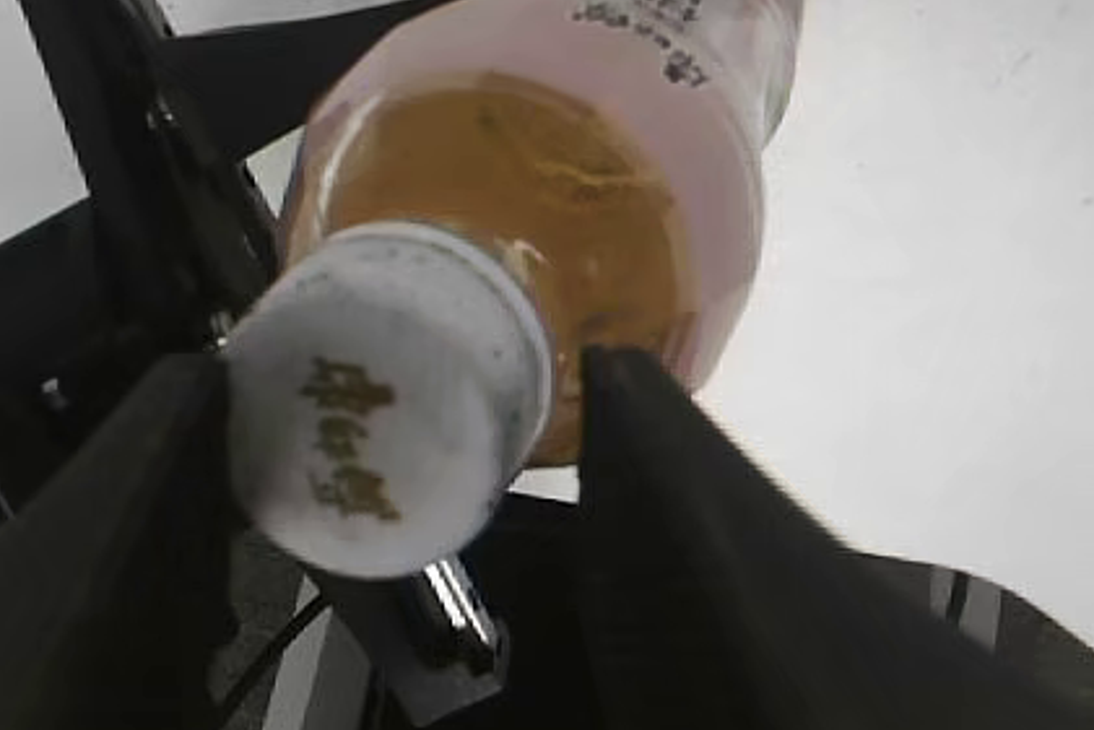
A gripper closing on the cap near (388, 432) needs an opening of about 2.6 cm.
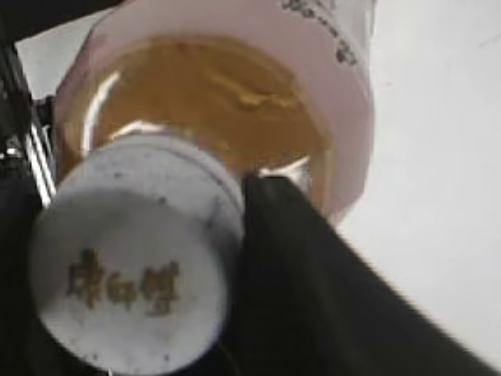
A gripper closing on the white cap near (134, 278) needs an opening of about 2.6 cm.
